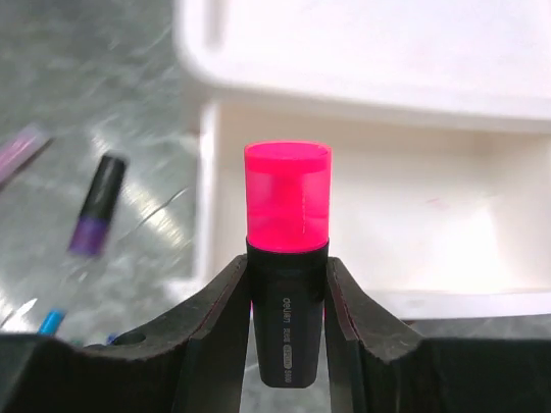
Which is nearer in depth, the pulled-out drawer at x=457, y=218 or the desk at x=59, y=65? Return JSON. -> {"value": "pulled-out drawer"}
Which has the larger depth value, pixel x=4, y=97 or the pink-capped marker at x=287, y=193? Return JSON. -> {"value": "pixel x=4, y=97"}
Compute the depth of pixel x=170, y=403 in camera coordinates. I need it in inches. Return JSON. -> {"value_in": 2.1}
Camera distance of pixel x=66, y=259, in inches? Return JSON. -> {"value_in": 15.7}
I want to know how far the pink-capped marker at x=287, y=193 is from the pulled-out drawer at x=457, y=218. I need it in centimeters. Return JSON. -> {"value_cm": 24.2}
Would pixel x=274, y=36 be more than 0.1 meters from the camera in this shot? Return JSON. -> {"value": true}
